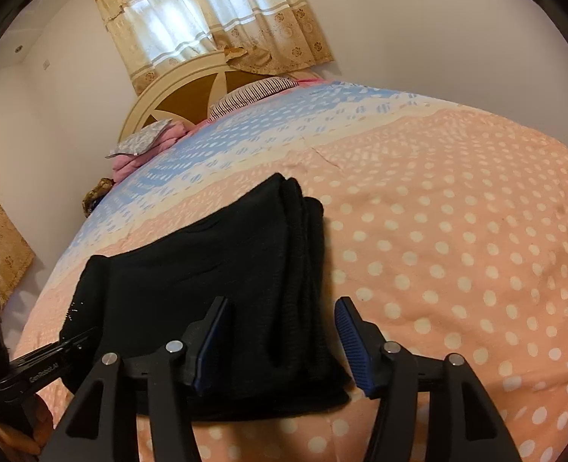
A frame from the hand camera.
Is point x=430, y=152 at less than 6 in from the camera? No.
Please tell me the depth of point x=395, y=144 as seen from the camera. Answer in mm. 261
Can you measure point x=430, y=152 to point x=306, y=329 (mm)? 226
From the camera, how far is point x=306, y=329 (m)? 0.10
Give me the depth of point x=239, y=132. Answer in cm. 68
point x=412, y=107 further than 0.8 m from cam No.
